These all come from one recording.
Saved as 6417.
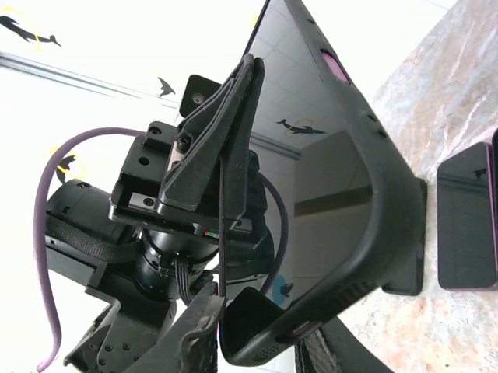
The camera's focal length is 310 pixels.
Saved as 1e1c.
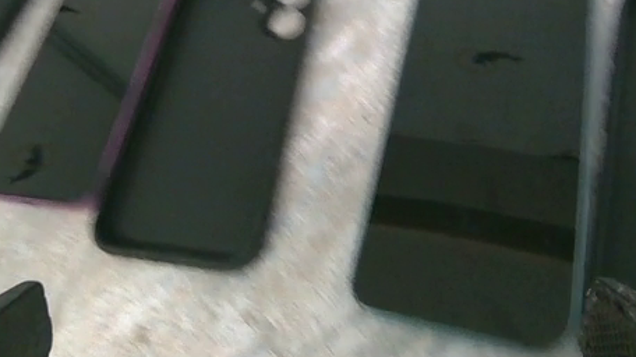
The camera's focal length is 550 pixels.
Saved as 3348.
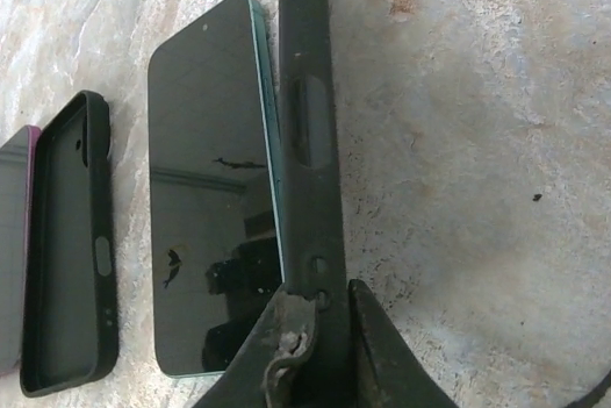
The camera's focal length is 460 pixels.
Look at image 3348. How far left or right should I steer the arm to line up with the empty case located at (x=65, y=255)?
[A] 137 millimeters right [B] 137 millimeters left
B
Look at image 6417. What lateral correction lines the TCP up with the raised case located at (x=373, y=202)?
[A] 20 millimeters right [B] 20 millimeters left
A
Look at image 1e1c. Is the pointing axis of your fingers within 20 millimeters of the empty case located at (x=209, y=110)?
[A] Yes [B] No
B
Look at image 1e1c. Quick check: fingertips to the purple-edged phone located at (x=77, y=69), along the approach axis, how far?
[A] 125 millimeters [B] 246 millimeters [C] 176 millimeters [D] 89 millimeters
C
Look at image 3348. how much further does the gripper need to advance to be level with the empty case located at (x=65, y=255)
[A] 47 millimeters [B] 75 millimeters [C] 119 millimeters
C
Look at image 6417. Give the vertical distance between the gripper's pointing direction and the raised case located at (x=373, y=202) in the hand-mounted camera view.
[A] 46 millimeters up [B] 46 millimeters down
A
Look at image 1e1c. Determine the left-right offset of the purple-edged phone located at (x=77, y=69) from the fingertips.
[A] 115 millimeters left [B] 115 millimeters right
A
